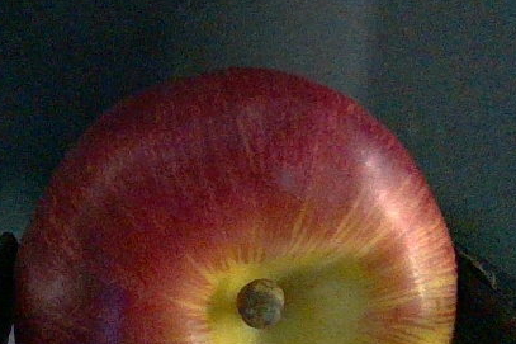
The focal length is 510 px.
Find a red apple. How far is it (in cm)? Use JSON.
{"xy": [236, 269], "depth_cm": 7.2}
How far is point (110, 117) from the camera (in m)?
0.08
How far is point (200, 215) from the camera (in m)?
0.07
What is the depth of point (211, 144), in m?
0.07
